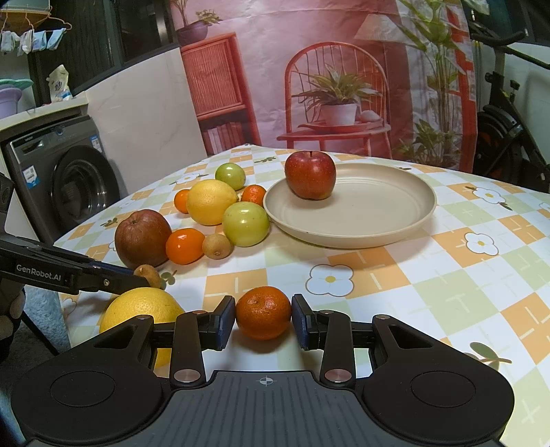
**Question:** Which one is farther, camera-wise: the red apple at (310, 175) or the point at (397, 151)? Use a full sentence.
**Answer:** Of the pair the red apple at (310, 175) and the point at (397, 151), the one farther out is the point at (397, 151).

**Question:** Which one is farther, camera-wise: the beige plate at (377, 213) or the mandarin at (263, 312)? Use a full sentence.
**Answer:** Of the pair the beige plate at (377, 213) and the mandarin at (263, 312), the one farther out is the beige plate.

**Question:** Which one is farther, camera-wise: the point at (211, 96) or the point at (106, 258)? Use a full sentence.
**Answer:** Of the pair the point at (211, 96) and the point at (106, 258), the one farther out is the point at (211, 96).

**Question:** Which one is farther, camera-wise: the point at (387, 242) or the point at (200, 226)? Use a full sentence.
**Answer:** Of the pair the point at (387, 242) and the point at (200, 226), the one farther out is the point at (200, 226).

**Question:** Which one is farther, camera-wise: the point at (128, 188) or the point at (320, 186)? Use a full sentence.
**Answer:** Of the pair the point at (128, 188) and the point at (320, 186), the one farther out is the point at (128, 188).

**Question:** The mandarin at (263, 312) from the beige plate at (377, 213), distance (inches)? Use a full sentence.
**Answer:** Measured point to point, the mandarin at (263, 312) and the beige plate at (377, 213) are 7.5 in apart.

